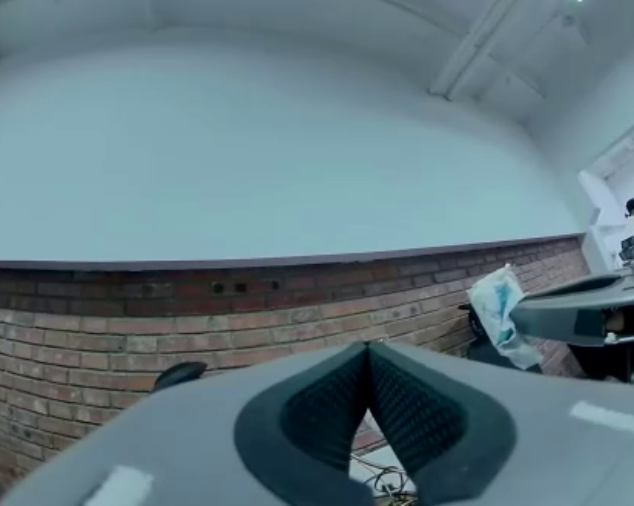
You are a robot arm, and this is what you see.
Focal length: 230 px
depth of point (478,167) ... 48.5 in
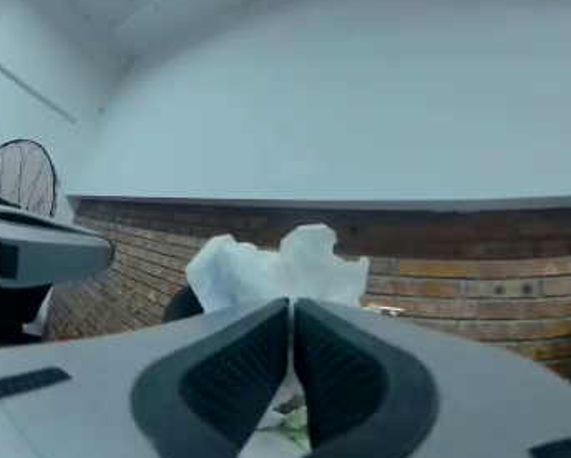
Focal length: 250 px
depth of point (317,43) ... 38.2 in
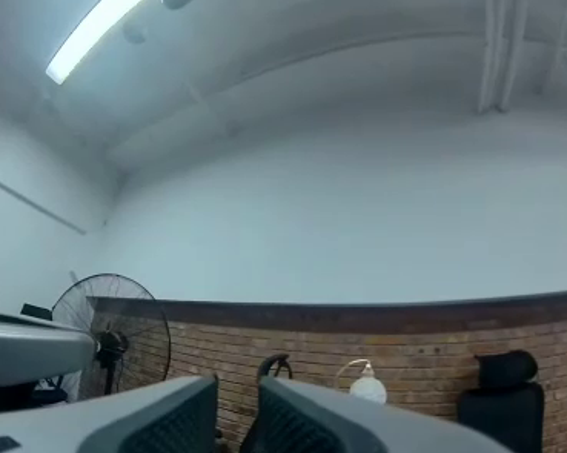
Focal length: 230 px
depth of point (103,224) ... 93.5 in
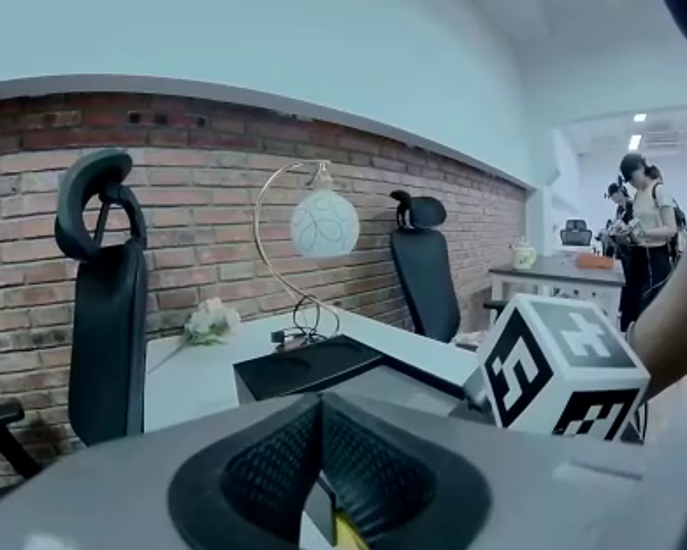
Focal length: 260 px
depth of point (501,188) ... 80.1 in
